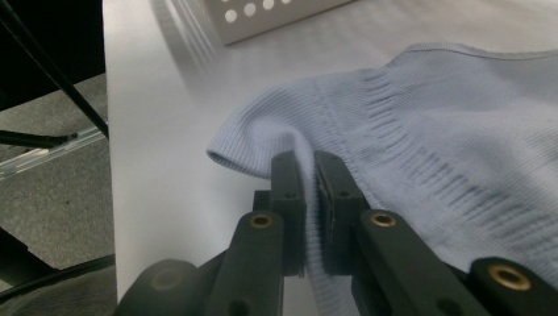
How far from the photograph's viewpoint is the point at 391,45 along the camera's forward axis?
201 mm

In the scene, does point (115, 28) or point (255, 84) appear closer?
point (255, 84)

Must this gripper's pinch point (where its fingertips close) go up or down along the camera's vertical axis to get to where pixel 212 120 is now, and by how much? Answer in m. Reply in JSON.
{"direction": "up", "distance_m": 0.030}

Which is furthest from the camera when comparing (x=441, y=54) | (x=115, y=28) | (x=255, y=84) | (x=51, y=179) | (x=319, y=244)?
(x=51, y=179)

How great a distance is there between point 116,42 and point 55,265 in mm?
986

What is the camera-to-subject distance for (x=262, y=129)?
134 mm

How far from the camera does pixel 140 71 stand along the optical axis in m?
0.23

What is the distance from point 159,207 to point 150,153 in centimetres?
4.0

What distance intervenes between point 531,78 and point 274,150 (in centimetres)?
14.0

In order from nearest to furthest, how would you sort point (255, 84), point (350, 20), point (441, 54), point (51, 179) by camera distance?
1. point (441, 54)
2. point (255, 84)
3. point (350, 20)
4. point (51, 179)

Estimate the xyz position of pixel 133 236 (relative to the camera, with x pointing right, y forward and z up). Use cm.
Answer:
(-7.3, 14.3, -4.0)

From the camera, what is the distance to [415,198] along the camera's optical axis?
0.11m

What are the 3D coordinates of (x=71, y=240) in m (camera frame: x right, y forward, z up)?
(-0.705, 0.968, -0.282)

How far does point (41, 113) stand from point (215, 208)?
1737 millimetres

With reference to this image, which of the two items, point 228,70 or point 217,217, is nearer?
point 217,217

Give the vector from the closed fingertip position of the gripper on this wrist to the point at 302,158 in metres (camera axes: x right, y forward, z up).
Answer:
(0.000, 0.001, 0.006)

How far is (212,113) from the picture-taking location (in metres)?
0.19

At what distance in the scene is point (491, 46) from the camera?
18.6cm

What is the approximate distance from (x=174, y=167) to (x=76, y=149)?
1342 mm

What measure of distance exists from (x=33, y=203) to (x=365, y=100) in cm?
137.5

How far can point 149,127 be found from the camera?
0.19m

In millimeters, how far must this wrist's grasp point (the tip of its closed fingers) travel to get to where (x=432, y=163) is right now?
55

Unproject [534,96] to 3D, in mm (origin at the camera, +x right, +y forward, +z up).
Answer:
(125, 139, 30)

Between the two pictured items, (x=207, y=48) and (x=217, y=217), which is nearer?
(x=217, y=217)

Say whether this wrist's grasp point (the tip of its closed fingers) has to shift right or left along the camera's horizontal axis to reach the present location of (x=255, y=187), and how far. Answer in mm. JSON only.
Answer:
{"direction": "left", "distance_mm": 21}

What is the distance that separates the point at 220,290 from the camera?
0.05m

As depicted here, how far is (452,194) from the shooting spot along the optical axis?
104 mm
